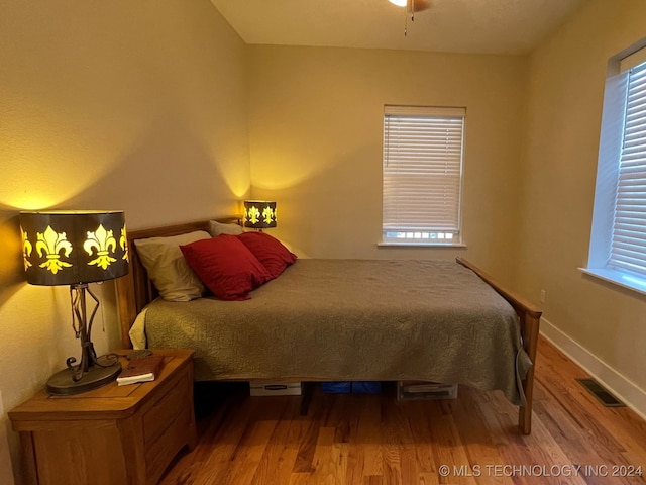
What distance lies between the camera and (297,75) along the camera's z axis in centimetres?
332

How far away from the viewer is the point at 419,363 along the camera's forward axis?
5.34ft

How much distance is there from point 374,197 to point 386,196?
135 mm

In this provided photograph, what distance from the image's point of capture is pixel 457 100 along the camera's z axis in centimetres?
335

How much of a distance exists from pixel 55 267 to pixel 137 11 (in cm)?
146

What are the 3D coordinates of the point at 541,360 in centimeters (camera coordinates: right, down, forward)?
(167, 90, 247)

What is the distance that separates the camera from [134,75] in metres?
1.71

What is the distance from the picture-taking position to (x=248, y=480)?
144cm

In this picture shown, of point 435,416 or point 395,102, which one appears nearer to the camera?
point 435,416

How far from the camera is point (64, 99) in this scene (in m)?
1.31

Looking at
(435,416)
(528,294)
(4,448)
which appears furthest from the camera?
(528,294)

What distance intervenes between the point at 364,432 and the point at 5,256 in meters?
1.74

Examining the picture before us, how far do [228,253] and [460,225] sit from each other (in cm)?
265

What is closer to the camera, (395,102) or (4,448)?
(4,448)

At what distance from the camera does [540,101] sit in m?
3.04

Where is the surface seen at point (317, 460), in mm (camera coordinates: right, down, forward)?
(-27, 1040, 1544)

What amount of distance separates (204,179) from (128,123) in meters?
0.81

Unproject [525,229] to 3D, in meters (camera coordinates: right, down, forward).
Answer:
(2.07, -0.13, 3.30)

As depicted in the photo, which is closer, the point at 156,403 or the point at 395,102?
the point at 156,403

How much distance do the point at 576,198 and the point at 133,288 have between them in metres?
3.10

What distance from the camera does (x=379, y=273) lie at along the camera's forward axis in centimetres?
238

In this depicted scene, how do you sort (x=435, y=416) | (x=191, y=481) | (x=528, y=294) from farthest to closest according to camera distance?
1. (x=528, y=294)
2. (x=435, y=416)
3. (x=191, y=481)

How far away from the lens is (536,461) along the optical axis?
5.01 feet
